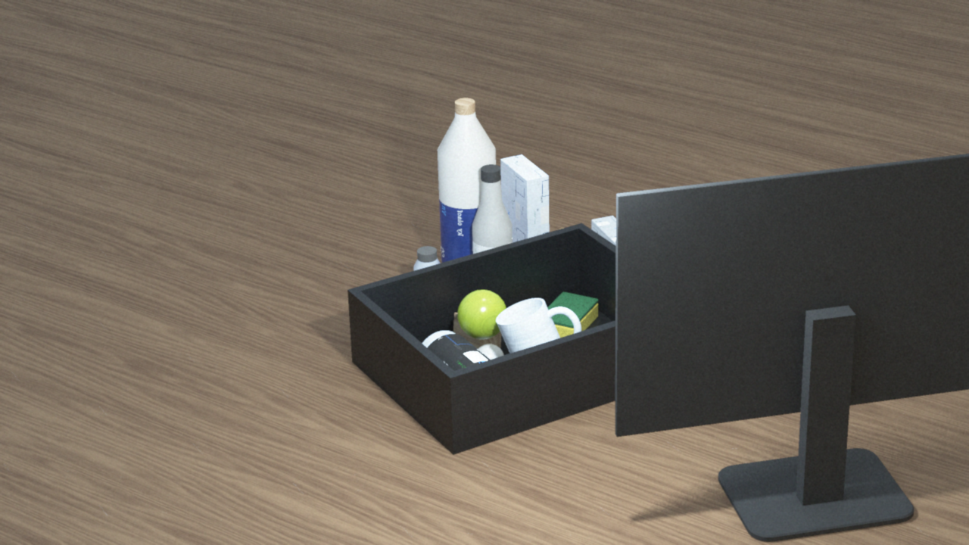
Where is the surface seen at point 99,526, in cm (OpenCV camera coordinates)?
(-49.5, 32.6, 260.6)

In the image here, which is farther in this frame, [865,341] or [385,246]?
[385,246]

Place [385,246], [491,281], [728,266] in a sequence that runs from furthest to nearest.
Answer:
[385,246] > [491,281] > [728,266]

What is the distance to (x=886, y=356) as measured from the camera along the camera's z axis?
254.6 cm

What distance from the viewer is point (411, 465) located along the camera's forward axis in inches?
106.90

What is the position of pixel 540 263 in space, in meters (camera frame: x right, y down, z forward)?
(0.085, -0.014, 3.061)

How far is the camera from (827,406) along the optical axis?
2.529 m

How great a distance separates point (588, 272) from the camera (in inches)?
121.33

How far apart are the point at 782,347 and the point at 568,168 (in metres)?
1.111

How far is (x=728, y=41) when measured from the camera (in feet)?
13.430

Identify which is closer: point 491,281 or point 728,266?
point 728,266

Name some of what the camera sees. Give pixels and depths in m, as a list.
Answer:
- monitor [795, 322]: 2.495 m

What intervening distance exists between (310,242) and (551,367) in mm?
696

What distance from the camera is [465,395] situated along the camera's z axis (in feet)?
8.882

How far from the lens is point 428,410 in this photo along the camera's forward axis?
9.089ft

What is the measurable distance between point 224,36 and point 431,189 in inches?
35.12

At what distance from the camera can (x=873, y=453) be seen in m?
2.695

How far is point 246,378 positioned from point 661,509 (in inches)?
26.58
